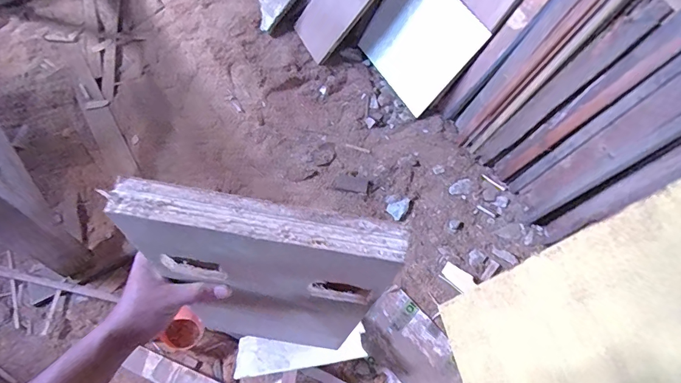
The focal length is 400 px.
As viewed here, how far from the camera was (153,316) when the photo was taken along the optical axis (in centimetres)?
43.2

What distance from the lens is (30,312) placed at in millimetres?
1470

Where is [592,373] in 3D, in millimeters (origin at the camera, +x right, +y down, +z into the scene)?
(615, 444, 980)

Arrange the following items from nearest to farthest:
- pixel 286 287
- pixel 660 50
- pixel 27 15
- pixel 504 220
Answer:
pixel 286 287
pixel 660 50
pixel 504 220
pixel 27 15

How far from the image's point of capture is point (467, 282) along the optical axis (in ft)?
4.799

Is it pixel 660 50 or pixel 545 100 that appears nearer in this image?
pixel 660 50

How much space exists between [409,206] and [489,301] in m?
0.545

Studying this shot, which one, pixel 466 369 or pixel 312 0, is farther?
pixel 312 0

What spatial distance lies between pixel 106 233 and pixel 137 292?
136.2cm

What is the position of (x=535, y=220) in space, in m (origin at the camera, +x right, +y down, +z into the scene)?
(0.758, 0.112, 1.558)

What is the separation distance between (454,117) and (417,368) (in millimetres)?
1078

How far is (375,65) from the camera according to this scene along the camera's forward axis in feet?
6.623

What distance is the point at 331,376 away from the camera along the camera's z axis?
1.351m

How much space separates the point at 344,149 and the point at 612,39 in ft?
3.431

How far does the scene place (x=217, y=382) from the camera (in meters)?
1.295

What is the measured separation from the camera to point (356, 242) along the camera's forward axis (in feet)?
1.009

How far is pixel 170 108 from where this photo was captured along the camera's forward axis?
186.3cm

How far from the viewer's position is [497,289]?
1.206 meters

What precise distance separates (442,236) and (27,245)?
164.5cm

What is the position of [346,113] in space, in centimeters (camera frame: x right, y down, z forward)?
(2.7, -37.2, 191.2)

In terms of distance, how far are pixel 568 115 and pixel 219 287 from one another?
139.7 centimetres

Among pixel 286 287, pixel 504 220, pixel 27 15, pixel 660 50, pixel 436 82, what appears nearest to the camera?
pixel 286 287

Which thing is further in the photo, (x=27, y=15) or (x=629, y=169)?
(x=27, y=15)
